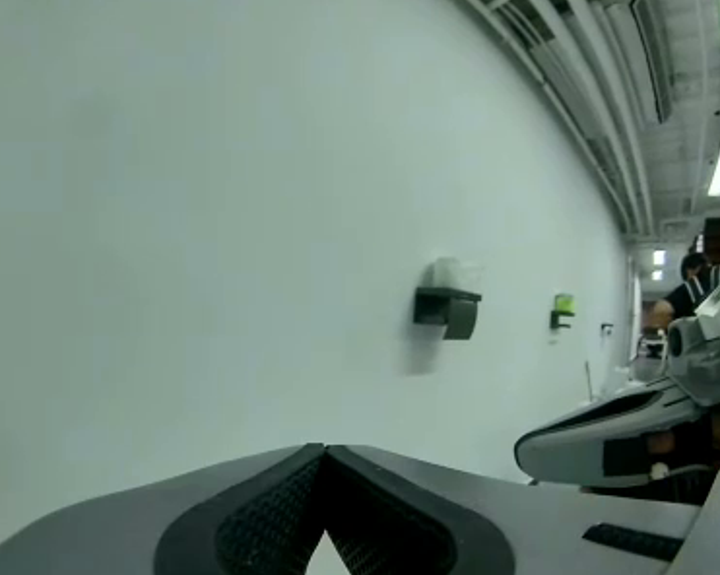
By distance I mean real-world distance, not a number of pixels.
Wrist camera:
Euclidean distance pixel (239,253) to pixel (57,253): 31.5 cm
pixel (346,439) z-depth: 65.9 cm
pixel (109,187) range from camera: 37.2 cm
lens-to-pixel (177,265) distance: 44.6 cm
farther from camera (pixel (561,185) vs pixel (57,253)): pixel (561,185)
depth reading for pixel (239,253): 51.6 cm
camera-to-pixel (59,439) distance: 29.9 cm
